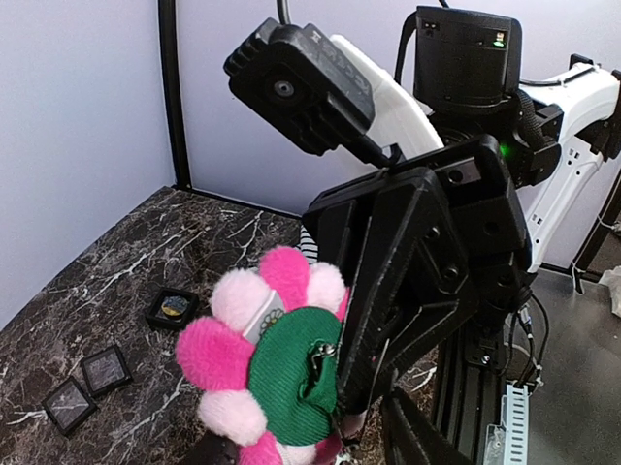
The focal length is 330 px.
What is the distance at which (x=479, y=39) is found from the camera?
0.138 meters

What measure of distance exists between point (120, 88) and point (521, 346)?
2.982 ft

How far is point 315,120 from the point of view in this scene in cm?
12.1

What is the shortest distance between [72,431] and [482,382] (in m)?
0.589

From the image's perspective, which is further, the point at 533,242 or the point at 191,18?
the point at 191,18

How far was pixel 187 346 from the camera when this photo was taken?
7.4cm

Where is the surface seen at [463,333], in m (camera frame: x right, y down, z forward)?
(0.252, 0.167, 0.479)

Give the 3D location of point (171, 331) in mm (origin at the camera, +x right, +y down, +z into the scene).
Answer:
(-210, 157, 471)

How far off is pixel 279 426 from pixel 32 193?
0.633 meters

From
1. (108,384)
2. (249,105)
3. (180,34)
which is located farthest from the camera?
(180,34)

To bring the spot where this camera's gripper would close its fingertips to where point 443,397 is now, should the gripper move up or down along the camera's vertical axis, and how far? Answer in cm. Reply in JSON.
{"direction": "down", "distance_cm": 17.9}

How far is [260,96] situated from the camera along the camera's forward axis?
117 mm

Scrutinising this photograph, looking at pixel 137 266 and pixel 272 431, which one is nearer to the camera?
pixel 272 431

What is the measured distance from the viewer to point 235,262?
604 mm

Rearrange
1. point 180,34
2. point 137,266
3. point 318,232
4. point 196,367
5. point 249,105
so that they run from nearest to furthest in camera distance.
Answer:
point 196,367 < point 249,105 < point 318,232 < point 137,266 < point 180,34

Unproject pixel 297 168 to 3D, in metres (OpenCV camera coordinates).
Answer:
(-0.021, -0.137, 0.724)

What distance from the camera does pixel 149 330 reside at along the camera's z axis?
46.7cm

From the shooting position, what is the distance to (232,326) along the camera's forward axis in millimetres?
78

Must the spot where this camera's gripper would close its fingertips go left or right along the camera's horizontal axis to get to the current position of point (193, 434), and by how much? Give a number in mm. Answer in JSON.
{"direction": "left", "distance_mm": 144}

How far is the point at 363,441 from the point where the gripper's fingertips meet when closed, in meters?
0.341

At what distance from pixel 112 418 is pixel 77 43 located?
0.630m

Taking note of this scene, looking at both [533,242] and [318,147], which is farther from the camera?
[533,242]

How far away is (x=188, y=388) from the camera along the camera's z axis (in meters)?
0.398

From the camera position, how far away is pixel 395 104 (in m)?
0.132

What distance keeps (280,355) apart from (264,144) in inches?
26.93

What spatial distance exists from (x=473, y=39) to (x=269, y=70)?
114mm

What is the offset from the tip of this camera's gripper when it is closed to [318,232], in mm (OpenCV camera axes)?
(3, -53, 54)
